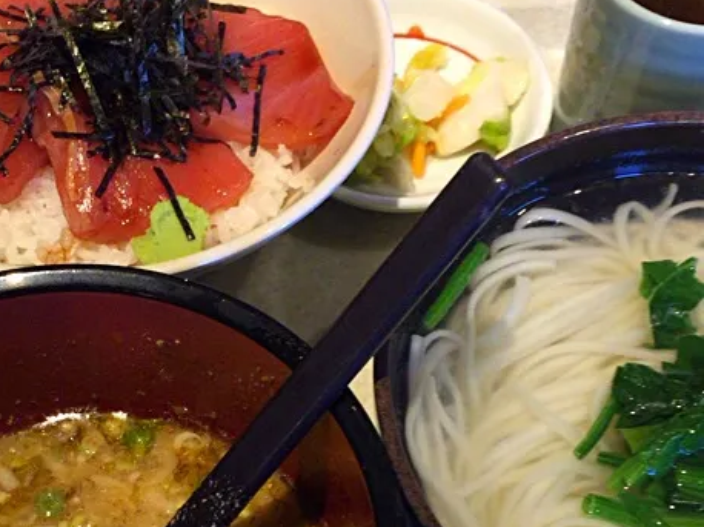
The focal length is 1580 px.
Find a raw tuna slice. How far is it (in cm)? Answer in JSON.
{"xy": [131, 182], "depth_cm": 43.4}
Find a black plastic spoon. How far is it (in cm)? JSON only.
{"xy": [309, 394], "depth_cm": 35.6}
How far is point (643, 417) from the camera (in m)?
0.395
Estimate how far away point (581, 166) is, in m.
0.423
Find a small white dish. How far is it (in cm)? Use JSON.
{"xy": [478, 45], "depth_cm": 51.6}
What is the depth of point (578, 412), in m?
0.418
